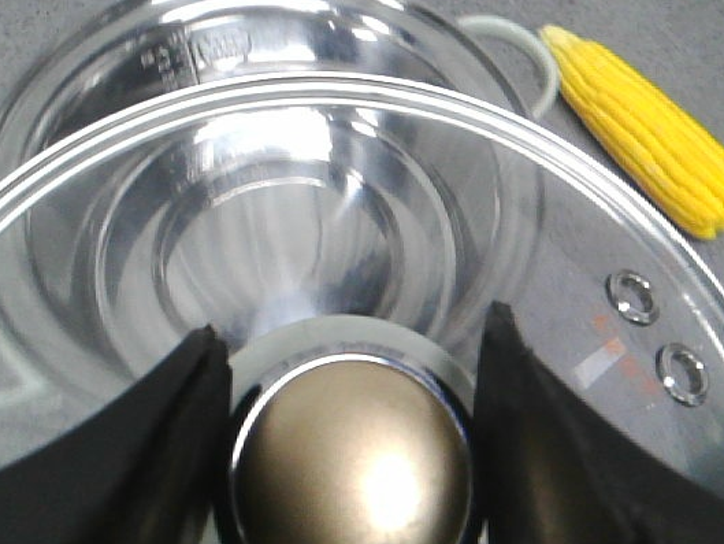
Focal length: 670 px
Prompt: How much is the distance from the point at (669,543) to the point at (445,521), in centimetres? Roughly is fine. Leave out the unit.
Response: 4

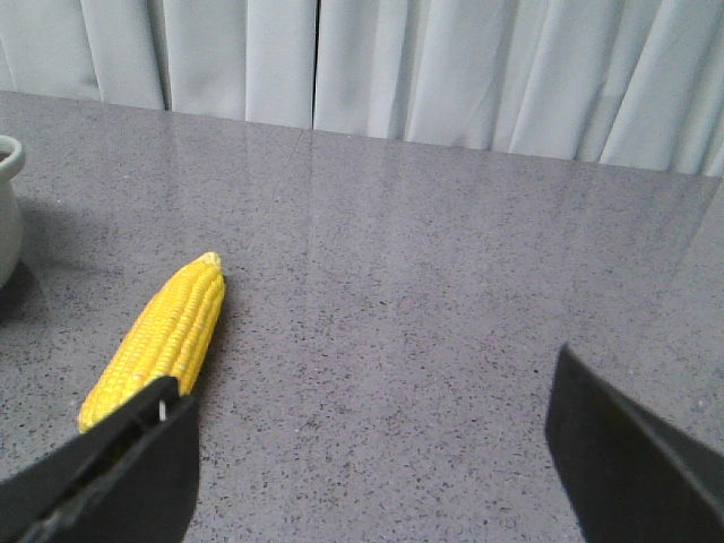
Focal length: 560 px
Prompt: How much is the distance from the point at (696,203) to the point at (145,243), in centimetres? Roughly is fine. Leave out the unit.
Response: 63

